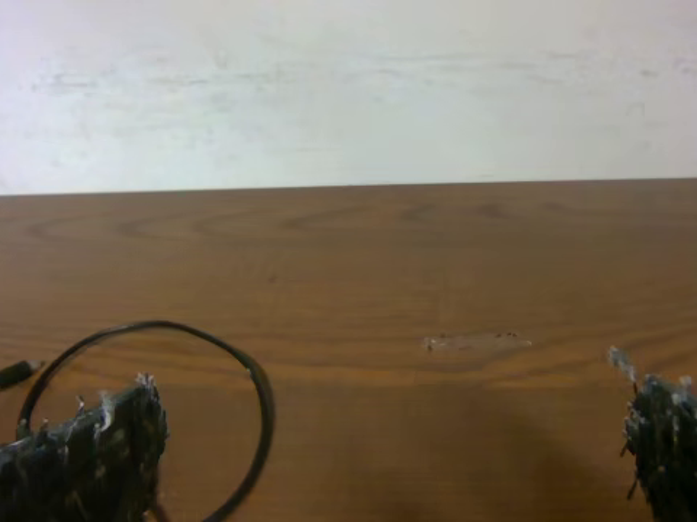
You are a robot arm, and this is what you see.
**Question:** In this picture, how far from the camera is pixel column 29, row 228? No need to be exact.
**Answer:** 0.58 m.

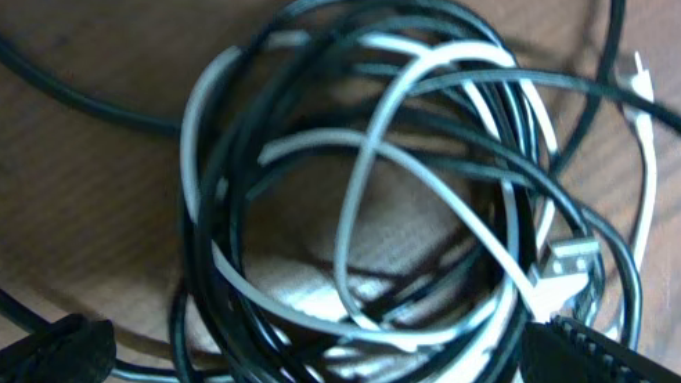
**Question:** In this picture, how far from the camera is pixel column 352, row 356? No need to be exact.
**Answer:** 0.14 m.

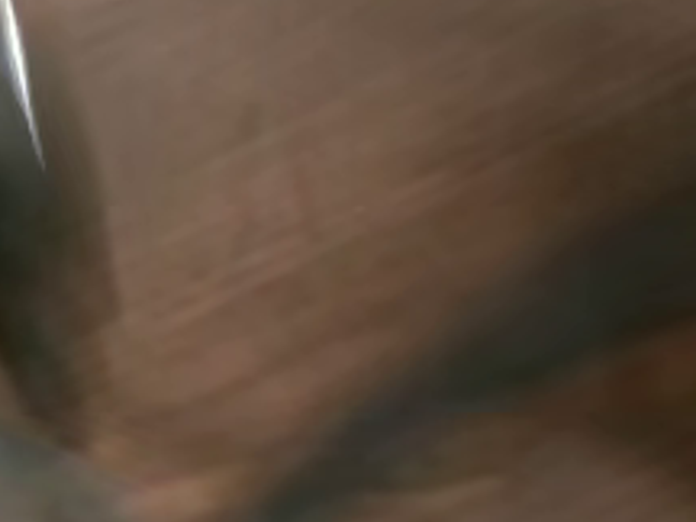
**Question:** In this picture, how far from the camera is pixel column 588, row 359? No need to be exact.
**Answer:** 0.26 m.

